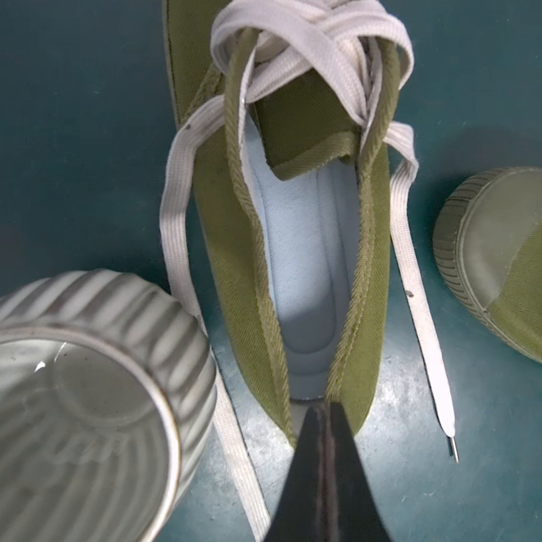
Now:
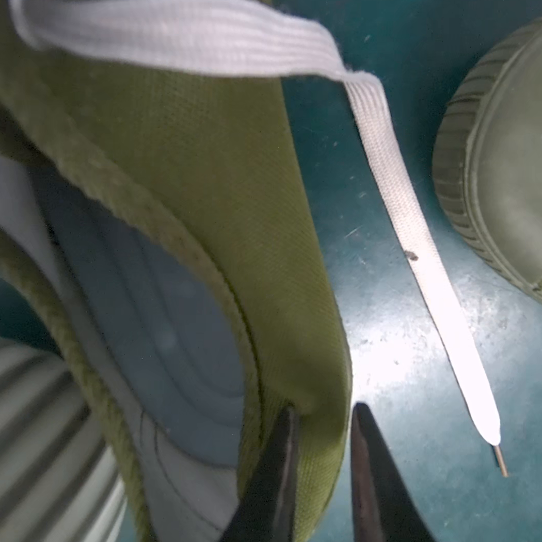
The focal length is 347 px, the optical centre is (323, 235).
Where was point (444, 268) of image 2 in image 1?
[428, 303]
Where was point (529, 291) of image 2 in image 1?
[481, 313]
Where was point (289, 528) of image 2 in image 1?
on the gripper
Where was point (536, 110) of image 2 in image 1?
[495, 213]
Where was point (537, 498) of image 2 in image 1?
[465, 485]
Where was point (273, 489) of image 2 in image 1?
on the gripper
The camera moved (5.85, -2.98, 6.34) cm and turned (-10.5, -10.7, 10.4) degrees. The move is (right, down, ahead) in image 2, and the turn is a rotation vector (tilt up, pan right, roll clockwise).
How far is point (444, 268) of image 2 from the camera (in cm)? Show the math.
Same point in image 1: (428, 303)
Lens distortion: small
With the camera's turn undone = (428, 303) rotated by (10.5, 10.7, -10.4) degrees = (507, 214)
Shift in x = 507 - 444 = 63 px
Pixels from centre = 507 - 323 = 184 px
Depth = (focal length × move right - pixels from centre × move ahead) / shift = (347 × 5.85 - 184 × 6.34) / 63 = (2029.95 - 1166.56) / 63 = 863.39 / 63 = 13.7 cm
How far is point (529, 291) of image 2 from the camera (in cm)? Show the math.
Same point in image 1: (481, 313)
Lens distortion: small
With the camera's turn undone = (481, 313) rotated by (10.5, 10.7, -10.4) degrees = (571, 215)
Shift in y = 215 - 291 = -76 px
Pixels from centre = 215 - 235 = -20 px
Depth = (focal length × move down - pixels from centre × move ahead) / shift = (347 × (-2.98) - (-20) × 6.34) / (-76) = (-1034.06 - (-126.8)) / (-76) = -907.26 / (-76) = 11.9 cm
